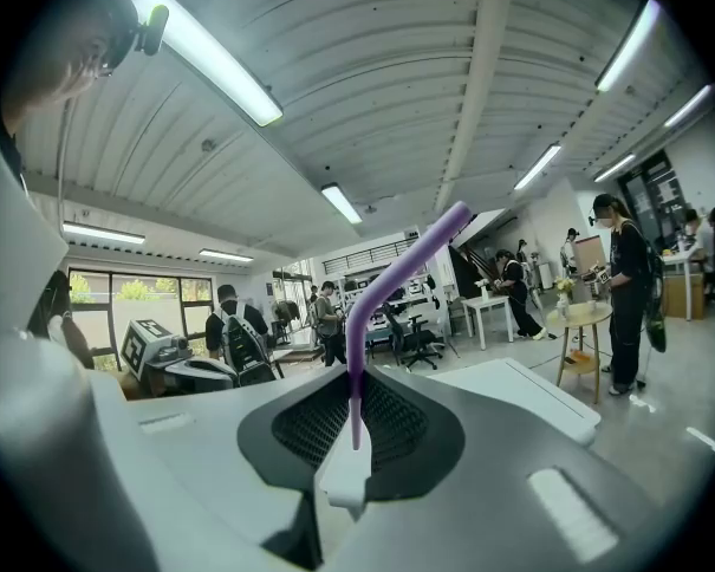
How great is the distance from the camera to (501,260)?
7.479 ft

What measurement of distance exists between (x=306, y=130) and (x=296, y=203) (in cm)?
134.6

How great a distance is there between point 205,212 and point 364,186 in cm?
239.7

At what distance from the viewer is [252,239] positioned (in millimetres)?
3393

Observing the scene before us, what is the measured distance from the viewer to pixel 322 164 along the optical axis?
1.858 m

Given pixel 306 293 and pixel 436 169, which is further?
pixel 306 293

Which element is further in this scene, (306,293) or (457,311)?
(306,293)

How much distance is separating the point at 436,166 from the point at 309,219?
2361mm

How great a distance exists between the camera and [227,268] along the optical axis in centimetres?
456.3

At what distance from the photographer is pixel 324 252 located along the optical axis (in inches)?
181.49

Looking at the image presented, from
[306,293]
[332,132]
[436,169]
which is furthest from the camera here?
[306,293]

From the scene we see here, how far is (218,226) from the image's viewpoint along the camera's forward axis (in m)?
2.521

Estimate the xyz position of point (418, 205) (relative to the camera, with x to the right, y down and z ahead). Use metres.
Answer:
(1.298, -1.712, 3.476)

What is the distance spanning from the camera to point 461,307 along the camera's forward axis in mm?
3630

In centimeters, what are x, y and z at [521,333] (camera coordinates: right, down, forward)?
(261.9, 78.4, 221.9)

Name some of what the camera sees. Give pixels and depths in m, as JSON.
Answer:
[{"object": "purple bendy straw", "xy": [392, 279], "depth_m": 0.077}]

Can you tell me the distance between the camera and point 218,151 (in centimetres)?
119.5

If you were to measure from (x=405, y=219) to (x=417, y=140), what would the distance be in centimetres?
236.0
